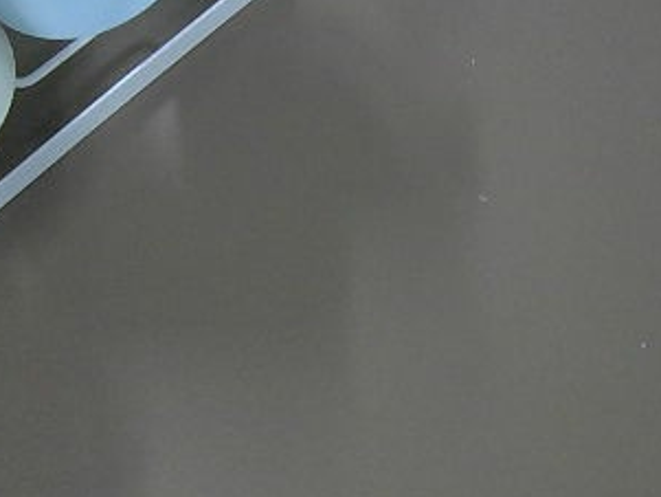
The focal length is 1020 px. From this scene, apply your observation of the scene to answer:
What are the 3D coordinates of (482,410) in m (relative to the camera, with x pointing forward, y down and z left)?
(0.363, 0.058, -0.054)

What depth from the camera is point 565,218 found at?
368 mm

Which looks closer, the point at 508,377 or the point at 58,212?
the point at 508,377

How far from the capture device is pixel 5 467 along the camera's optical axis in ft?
1.26

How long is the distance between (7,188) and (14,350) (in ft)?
0.20

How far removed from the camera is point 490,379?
1.193 ft

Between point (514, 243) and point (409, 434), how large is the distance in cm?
7.9

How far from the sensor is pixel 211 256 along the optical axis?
15.17 inches

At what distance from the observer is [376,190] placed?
380 millimetres

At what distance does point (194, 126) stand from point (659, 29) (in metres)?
0.18

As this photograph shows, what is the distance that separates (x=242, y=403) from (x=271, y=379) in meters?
0.01

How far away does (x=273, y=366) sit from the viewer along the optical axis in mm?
376

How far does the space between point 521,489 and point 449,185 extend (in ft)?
0.37

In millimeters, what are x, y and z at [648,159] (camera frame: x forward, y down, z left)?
(367, -33, -117)

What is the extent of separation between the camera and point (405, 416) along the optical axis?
366 mm

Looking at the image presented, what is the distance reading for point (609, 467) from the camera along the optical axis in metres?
0.35

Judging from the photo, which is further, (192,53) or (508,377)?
(192,53)

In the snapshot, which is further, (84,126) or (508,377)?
(84,126)

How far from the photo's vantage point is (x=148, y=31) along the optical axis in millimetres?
400

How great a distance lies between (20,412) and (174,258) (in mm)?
78

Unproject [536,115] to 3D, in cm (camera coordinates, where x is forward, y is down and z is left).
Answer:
(37.5, -5.0, -7.7)
